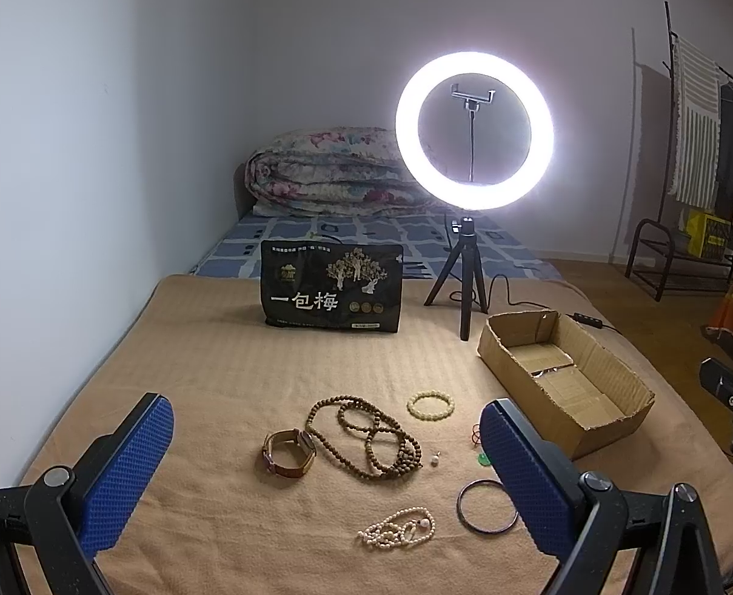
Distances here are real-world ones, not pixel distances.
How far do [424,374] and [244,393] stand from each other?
0.840ft

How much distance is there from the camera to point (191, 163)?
0.851 m

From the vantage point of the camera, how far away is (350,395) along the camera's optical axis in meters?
0.472

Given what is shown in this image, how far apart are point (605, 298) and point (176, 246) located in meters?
1.849

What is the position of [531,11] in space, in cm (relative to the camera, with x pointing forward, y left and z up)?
(139.3, -92.8, 148.0)

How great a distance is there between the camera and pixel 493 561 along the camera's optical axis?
27.2cm

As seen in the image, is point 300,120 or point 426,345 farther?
point 300,120

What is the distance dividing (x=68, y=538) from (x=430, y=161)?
0.610m

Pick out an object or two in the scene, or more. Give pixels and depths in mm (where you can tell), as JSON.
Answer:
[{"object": "coiled bead necklace", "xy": [370, 442]}, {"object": "tan blanket", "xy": [213, 360], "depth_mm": 527}, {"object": "watch", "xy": [288, 452], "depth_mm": 389}, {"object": "pearl strand", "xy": [399, 528]}]

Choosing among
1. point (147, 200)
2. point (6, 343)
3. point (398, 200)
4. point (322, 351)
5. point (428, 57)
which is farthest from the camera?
point (428, 57)

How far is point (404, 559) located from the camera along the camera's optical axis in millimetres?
279

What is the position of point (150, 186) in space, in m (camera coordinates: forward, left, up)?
(0.644, 0.436, 0.228)

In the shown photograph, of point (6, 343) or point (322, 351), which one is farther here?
point (322, 351)

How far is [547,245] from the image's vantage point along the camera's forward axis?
79.88 inches

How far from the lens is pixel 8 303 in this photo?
28.6 cm

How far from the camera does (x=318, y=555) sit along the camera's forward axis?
278mm

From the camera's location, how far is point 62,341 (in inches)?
15.46

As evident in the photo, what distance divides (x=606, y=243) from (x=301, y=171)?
1.948m
